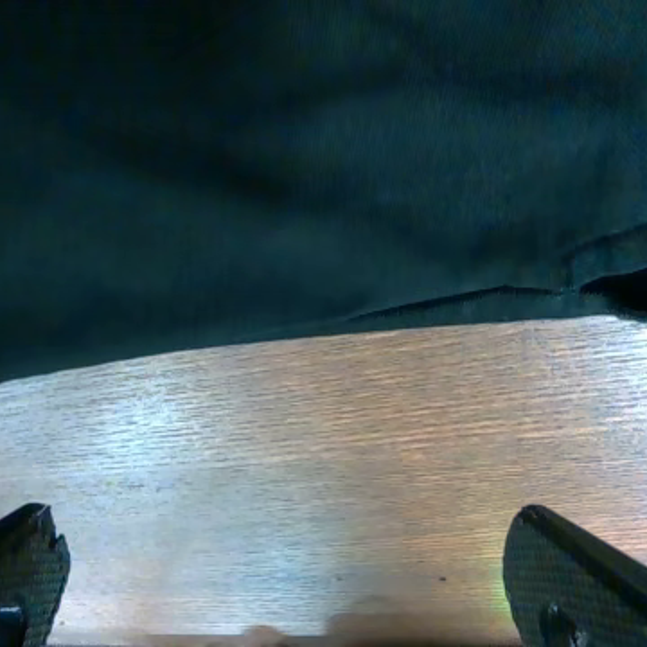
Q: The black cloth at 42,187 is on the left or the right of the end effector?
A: left
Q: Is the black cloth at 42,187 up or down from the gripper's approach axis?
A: up
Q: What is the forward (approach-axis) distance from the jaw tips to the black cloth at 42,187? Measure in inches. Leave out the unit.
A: 3.9
